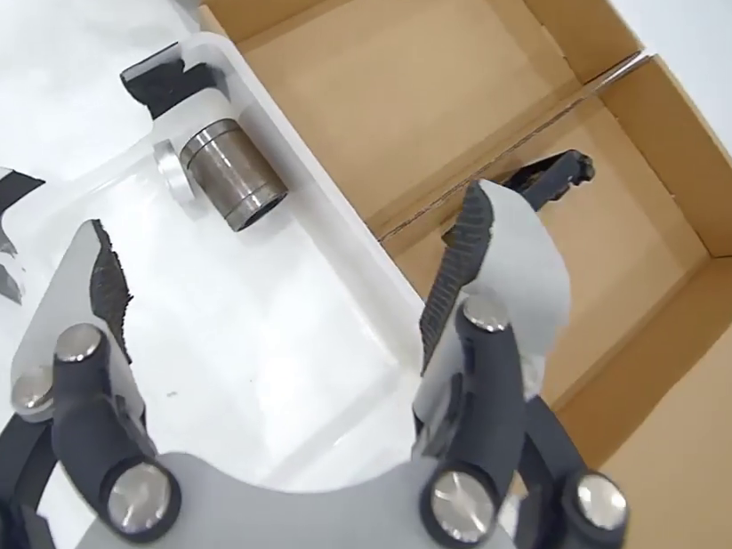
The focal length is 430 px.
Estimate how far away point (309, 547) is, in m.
0.054
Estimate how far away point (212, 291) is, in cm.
33.3
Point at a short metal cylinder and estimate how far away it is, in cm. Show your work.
Position in the image: (222, 158)
Edge pixels: (200, 131), (263, 214)
Apparent span = sqrt((263 - 200)^2 + (214 - 131)^2) = 104 px
True span: about 7.3 cm
Depth = focal length * true span / apparent span = 430 * 7.3 / 104 = 30.2 cm
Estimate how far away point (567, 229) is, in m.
0.382
